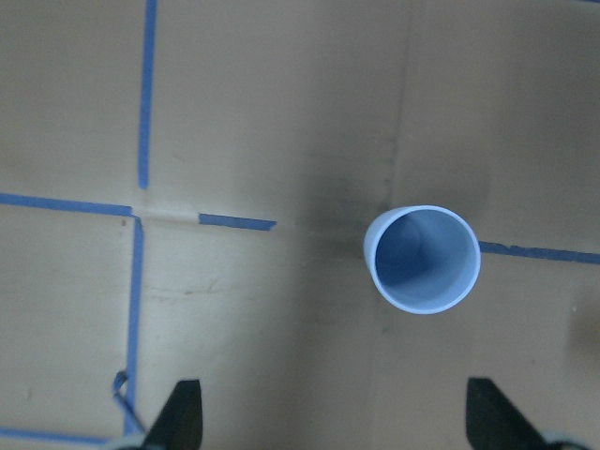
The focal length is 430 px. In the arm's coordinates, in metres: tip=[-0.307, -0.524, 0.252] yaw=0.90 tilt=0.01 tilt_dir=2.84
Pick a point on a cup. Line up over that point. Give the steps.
Cup: at (422, 248)
Going straight down, the gripper lands at: (317, 261)
Error right in the picture ≈ 0.099 m
Error up in the picture ≈ 0.014 m
Picture right, in the arm's axes = (cos(yaw), sin(yaw)) = (cos(0.90), sin(0.90)) = (0.622, 0.783)
Picture up, in the arm's axes = (-sin(yaw), cos(yaw)) = (-0.783, 0.622)
Move = error right × picture right + error up × picture up = 0.099 × (0.622, 0.783) + 0.014 × (-0.783, 0.622) = (0.051, 0.086) m
Target = tip + move = (-0.307, -0.524) + (0.051, 0.086) = (-0.256, -0.438) m
Distance to move = √(0.051² + 0.086²) = 0.100 m
Already lined up (within 0.02 m)? 0.100 ≥ 0.02, so no
